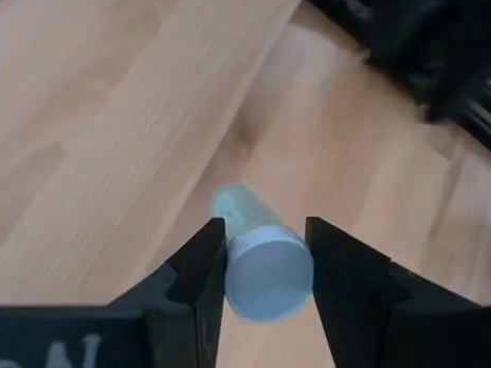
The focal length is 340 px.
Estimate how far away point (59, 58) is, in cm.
25.1
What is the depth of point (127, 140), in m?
0.258
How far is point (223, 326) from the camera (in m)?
0.302
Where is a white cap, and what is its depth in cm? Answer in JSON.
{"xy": [269, 266], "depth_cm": 9.0}
